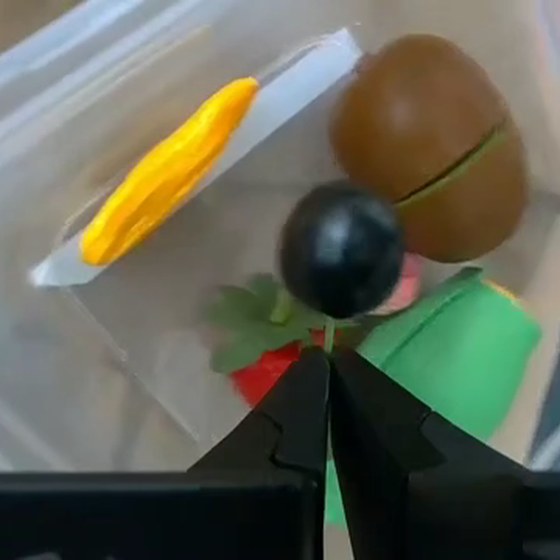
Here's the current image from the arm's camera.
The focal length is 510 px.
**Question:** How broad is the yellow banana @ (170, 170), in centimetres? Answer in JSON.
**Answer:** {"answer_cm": 1.5}

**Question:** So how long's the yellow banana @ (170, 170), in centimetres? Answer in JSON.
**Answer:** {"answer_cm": 6.9}

